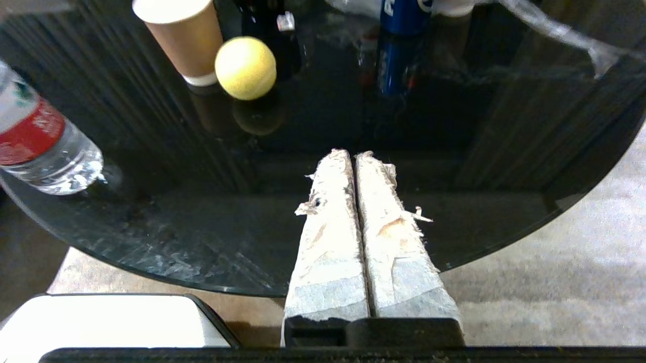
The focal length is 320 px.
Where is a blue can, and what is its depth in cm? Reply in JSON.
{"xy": [402, 18], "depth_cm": 40.3}
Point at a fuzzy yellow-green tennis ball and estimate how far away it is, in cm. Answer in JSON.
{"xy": [245, 61], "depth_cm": 33.8}
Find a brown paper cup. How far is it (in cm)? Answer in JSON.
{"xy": [180, 20], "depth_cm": 32.1}
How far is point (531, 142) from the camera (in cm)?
32.3
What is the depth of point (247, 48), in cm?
33.9
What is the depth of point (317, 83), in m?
0.38
